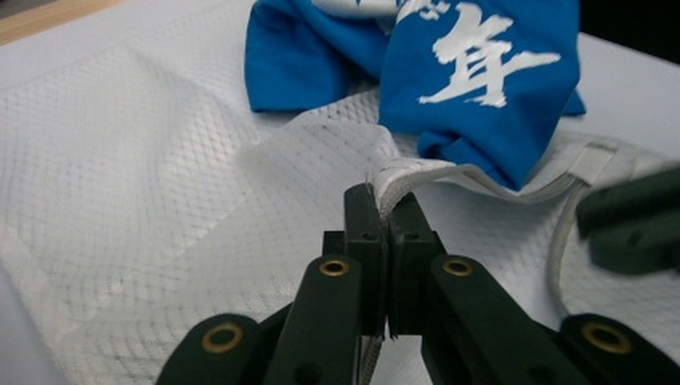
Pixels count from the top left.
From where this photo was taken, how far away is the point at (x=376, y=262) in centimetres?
8

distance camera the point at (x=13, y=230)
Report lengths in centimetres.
18

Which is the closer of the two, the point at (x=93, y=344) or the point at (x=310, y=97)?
point at (x=93, y=344)

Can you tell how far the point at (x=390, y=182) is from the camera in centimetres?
10

